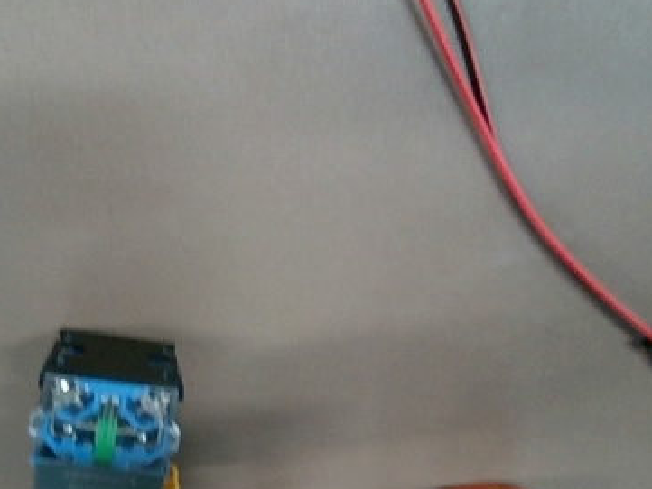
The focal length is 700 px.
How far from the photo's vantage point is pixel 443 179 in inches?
7.70

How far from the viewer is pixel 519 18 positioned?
188 millimetres

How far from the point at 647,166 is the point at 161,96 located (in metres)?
0.14

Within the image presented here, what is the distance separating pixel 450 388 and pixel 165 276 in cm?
9.3

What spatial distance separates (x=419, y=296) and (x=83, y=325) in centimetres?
9.5

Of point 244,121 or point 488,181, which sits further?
point 488,181

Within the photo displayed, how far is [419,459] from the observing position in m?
0.22

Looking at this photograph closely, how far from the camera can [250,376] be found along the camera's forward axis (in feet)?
0.66

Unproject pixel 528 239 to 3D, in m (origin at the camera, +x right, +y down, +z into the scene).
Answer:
(0.056, -0.001, 0.207)

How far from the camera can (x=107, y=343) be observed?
180mm

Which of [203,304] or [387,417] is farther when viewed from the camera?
[387,417]

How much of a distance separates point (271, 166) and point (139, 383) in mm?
65

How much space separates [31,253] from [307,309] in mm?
77

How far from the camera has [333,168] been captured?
188 mm

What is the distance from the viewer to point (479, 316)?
210 millimetres

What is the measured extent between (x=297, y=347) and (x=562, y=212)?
0.08 metres

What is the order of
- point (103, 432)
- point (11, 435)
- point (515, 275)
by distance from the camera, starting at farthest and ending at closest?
point (515, 275)
point (11, 435)
point (103, 432)

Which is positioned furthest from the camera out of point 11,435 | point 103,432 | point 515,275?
point 515,275

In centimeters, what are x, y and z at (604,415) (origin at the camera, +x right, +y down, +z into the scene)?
(8.7, 5.5, 23.2)

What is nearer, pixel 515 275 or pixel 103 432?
pixel 103 432

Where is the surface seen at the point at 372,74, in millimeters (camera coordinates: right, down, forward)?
(11, -43, 183)

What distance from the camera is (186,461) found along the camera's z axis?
0.20 metres

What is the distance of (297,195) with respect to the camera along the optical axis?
0.19 m
